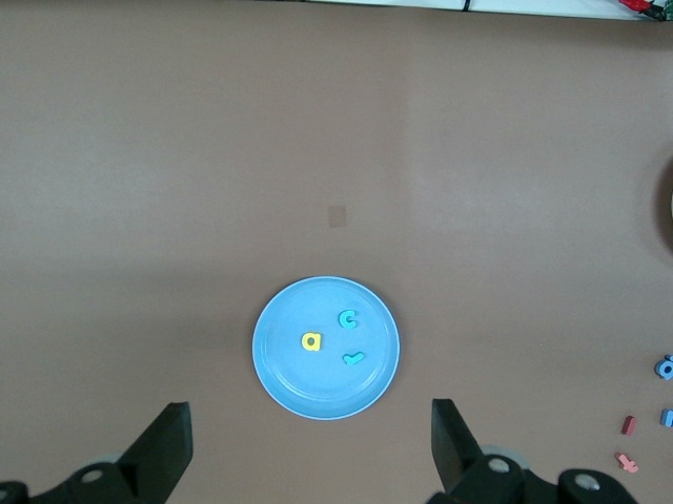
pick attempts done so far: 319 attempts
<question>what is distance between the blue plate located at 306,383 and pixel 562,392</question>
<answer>14.5 inches</answer>
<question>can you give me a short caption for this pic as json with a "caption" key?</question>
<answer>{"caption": "a round plate with small letters on a plain tabletop, with more little pieces off to the right"}</answer>
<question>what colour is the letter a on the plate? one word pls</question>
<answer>yellow</answer>
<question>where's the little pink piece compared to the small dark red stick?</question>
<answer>just below it</answer>
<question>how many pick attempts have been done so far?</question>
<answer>319 attempts have been done so far.</answer>
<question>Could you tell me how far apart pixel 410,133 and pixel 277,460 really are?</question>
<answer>19.6 inches</answer>
